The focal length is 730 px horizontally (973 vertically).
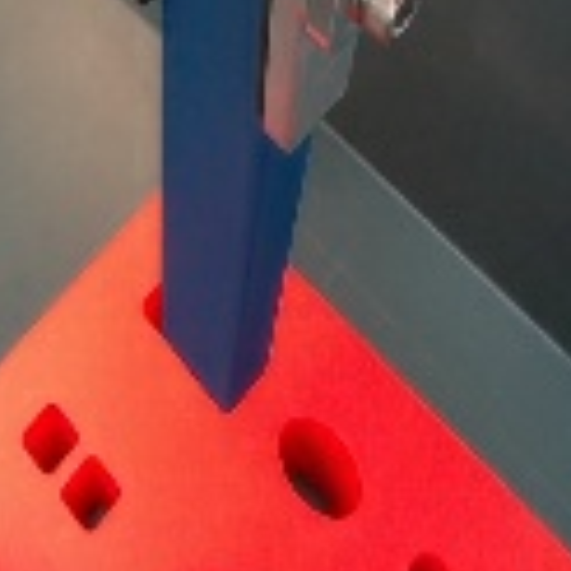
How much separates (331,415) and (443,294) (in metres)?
0.118

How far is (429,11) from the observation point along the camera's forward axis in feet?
1.247

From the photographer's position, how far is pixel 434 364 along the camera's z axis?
0.395 metres

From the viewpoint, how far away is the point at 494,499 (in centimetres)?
31.9

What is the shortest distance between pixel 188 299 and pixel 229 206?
4.9cm

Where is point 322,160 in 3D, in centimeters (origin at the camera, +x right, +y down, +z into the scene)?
(2.2, -5.7, 43.6)

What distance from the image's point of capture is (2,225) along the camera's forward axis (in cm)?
38.8

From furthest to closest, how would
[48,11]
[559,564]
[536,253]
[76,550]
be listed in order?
[48,11], [536,253], [559,564], [76,550]

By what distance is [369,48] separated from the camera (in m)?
0.410

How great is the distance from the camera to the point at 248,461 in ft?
1.013

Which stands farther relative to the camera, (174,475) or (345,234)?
(345,234)

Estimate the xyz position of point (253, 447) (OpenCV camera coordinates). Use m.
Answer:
(-0.014, 0.050, 0.311)

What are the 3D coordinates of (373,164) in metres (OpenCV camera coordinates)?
(0.052, -0.055, 0.437)

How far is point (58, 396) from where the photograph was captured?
1.003 ft

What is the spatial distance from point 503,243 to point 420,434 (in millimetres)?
120

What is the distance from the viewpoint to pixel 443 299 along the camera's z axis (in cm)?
41.1

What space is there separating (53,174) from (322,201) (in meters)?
0.157

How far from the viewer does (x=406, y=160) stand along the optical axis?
42.3cm

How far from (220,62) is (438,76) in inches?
10.28

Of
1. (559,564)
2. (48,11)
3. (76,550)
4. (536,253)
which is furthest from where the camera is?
(48,11)

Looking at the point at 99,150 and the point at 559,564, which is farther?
the point at 99,150

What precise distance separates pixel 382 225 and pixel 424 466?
0.435 feet

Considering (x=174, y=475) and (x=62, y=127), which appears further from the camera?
(x=62, y=127)
